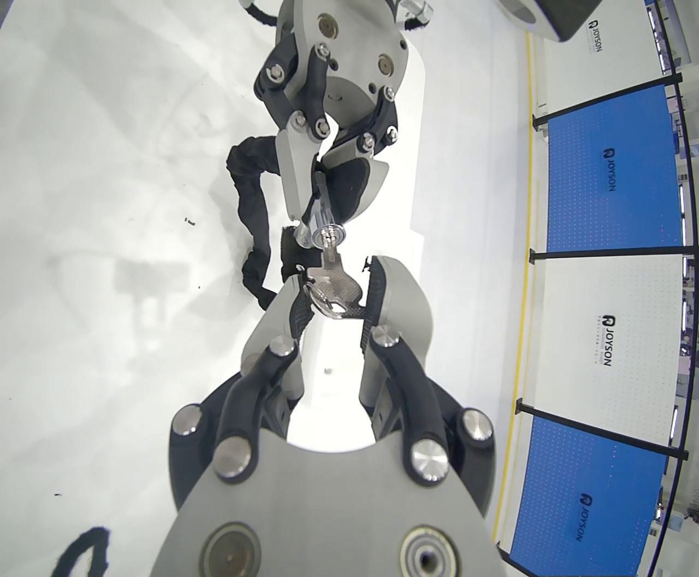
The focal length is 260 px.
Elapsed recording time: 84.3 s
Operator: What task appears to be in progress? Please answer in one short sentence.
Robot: Two robotic grippers appear to be handling a small shiny object between them.
Operator: Pixel (452, 432) nearer to the lens than the spot located at (333, 287)? (yes/no)
Robot: Yes.
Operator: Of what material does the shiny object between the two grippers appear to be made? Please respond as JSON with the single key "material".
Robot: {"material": "metal"}
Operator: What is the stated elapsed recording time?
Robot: 84.3 seconds
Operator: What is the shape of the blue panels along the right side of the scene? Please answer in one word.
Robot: Rectangular
Operator: what is distance between the spot located at (333, 287) and pixel (209, 248)
Measure in m. No need to be exact.
Robot: 0.25
